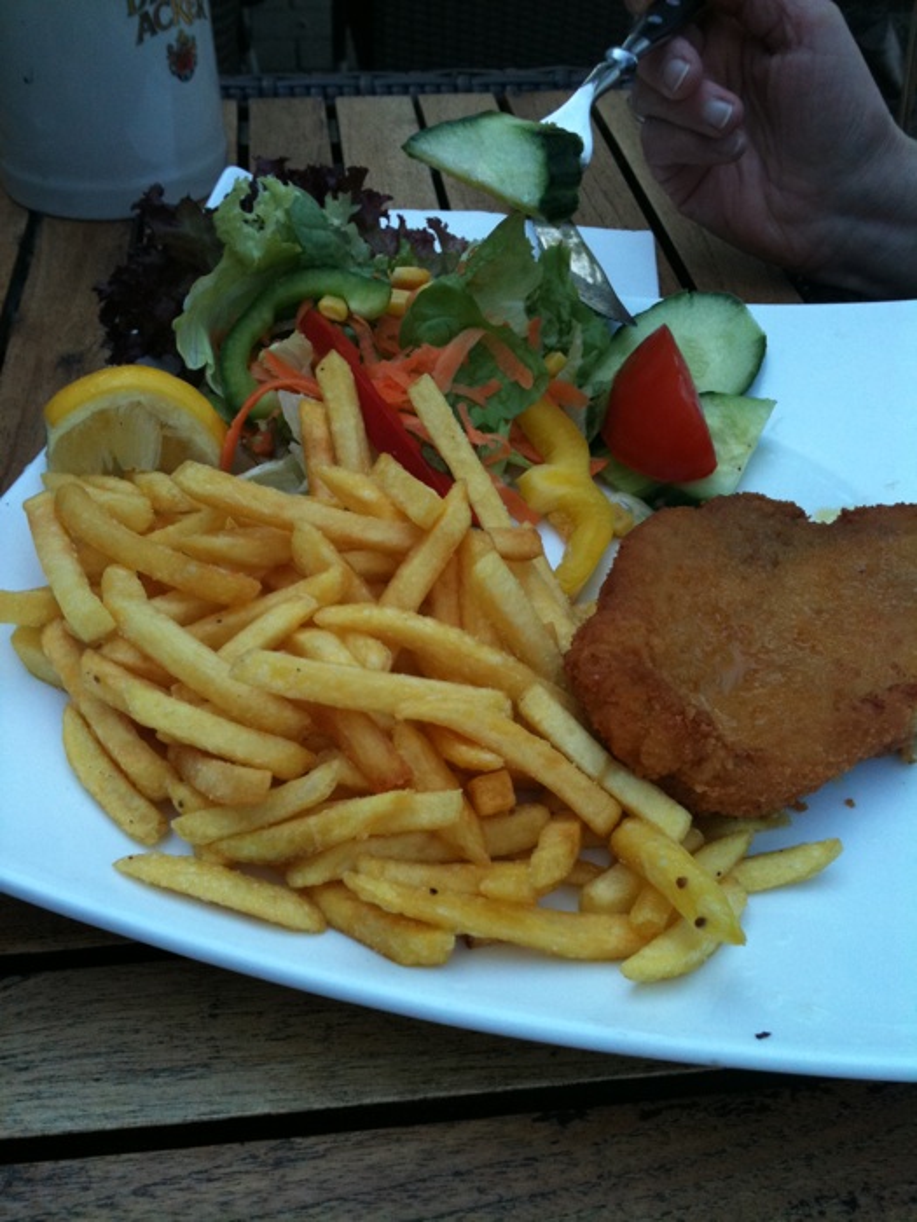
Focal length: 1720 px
Euclidean distance the lemon wedge at (130,423) to the cucumber slice at (507,161) - 16 centimetres
length of the cucumber slice at (507,161) - 5 centimetres
length (the salad garnish) - 19 centimetres
real distance the red tomato slice at (659,414) to the salad garnish at (386,334) - 9 centimetres
